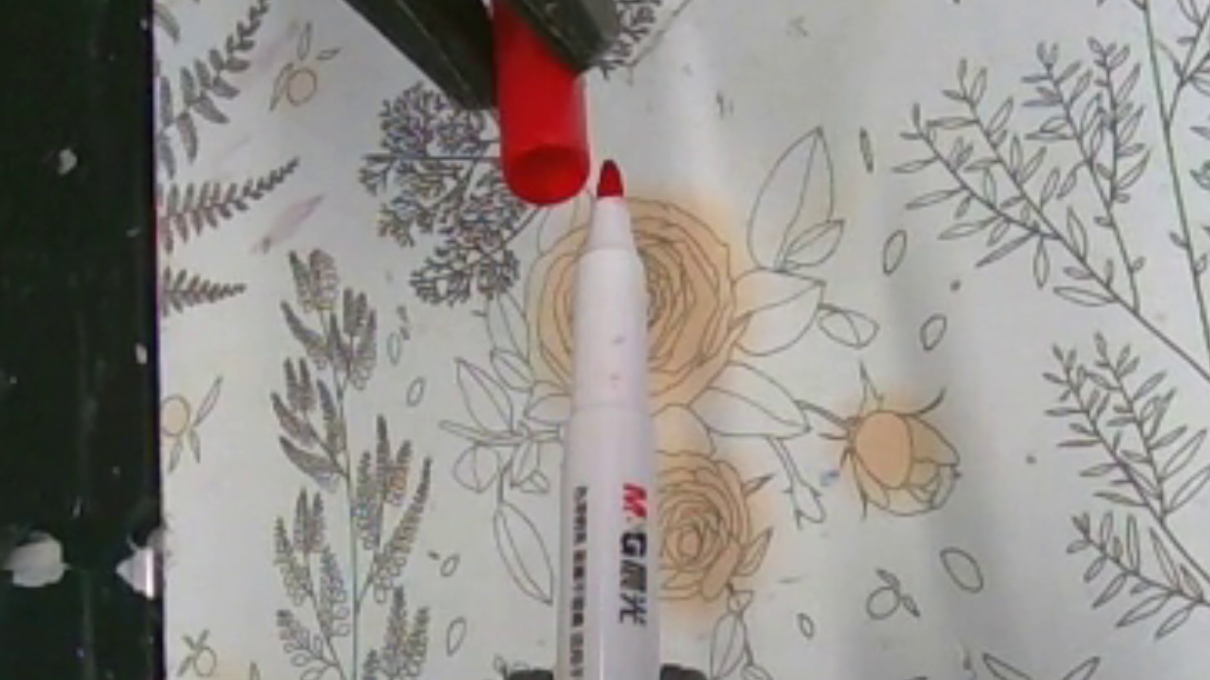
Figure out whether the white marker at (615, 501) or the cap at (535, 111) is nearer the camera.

The white marker, I think.

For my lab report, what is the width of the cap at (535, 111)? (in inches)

0.4 inches or so.

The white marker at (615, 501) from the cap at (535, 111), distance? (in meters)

The distance is about 0.058 meters.

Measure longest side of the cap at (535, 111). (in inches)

0.9 inches end to end.

